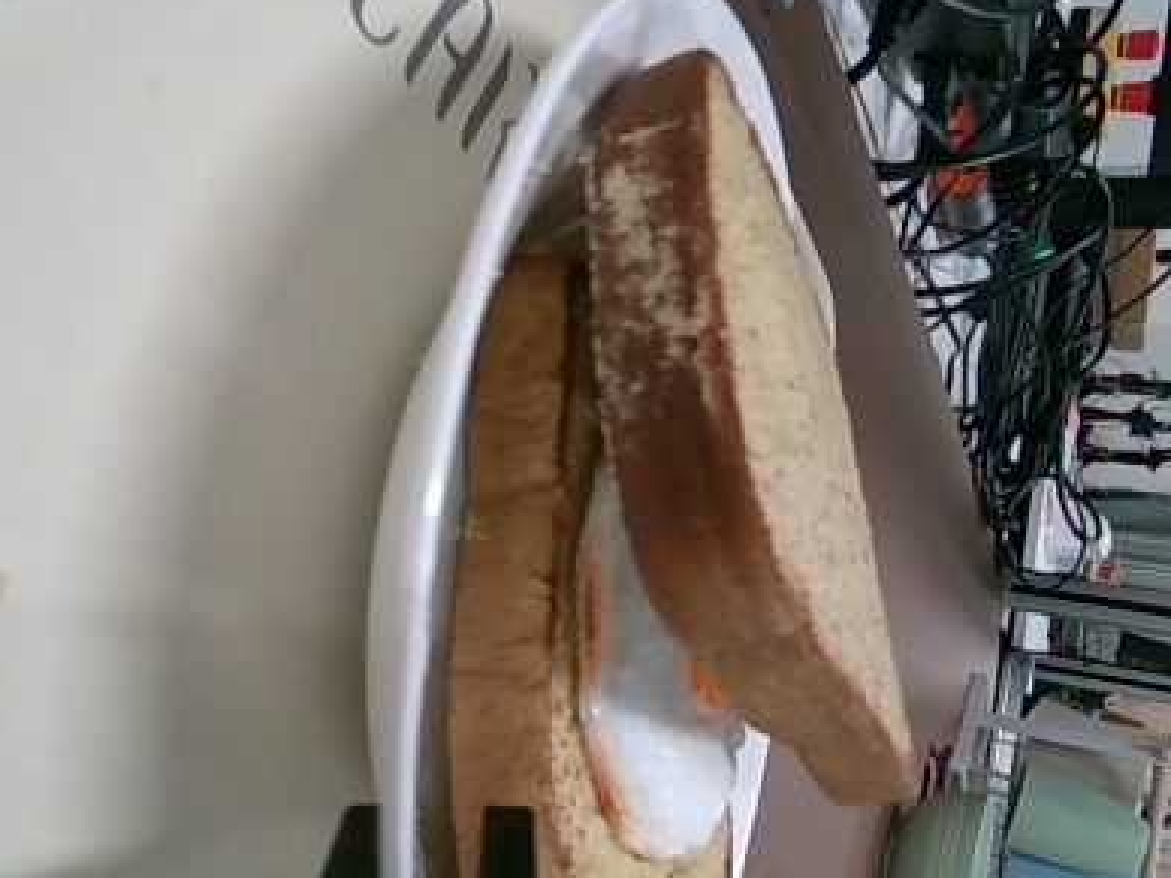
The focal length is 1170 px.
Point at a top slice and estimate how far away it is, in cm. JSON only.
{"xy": [728, 432], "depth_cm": 14.9}
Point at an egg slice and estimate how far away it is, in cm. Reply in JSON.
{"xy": [662, 737], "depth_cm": 19.4}
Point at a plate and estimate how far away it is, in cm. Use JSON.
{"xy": [668, 13], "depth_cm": 20.3}
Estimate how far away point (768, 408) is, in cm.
16.5
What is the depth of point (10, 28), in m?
0.128
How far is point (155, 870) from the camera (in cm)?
16.1
